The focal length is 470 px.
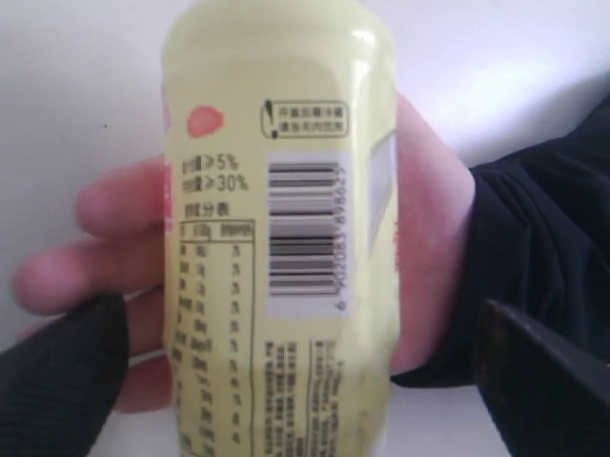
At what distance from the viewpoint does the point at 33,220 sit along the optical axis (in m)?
0.166

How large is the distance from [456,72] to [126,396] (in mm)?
232

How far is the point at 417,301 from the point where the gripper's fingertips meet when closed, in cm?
4.7

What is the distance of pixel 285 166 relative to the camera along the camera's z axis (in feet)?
0.293

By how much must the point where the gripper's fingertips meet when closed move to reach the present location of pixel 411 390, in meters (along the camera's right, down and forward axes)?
(0.052, 0.060, 0.117)

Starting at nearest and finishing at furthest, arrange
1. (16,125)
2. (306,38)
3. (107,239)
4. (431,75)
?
(306,38) < (107,239) < (16,125) < (431,75)

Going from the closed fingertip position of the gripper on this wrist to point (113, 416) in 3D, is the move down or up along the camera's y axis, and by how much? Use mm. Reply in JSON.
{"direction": "down", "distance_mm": 45}

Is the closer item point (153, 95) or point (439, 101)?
point (153, 95)

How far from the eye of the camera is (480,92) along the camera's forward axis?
277 millimetres

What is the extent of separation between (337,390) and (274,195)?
0.041 metres

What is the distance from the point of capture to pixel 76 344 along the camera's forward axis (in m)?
0.094

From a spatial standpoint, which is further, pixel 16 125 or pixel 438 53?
pixel 438 53

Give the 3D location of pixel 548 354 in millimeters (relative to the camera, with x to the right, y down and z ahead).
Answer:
(47, 28, 90)

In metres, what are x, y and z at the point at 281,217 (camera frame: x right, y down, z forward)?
(-0.004, 0.002, 0.090)

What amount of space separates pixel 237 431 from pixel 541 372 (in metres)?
0.060

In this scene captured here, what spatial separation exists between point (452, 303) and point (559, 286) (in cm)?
3.5

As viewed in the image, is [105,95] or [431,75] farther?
[431,75]

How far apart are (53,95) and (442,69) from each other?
0.196m

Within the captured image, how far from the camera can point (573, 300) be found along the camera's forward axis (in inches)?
6.21

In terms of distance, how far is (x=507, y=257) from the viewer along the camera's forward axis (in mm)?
150

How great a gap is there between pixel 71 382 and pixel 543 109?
1.005 ft

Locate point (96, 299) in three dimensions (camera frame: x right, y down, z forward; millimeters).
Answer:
(-49, 22, 111)

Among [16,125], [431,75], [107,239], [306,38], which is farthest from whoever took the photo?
[431,75]

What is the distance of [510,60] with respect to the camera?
292 millimetres

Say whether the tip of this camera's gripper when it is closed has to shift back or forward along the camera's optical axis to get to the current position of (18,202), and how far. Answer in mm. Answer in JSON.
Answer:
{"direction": "forward", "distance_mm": 45}

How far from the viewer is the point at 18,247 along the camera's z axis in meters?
0.163

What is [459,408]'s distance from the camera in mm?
251
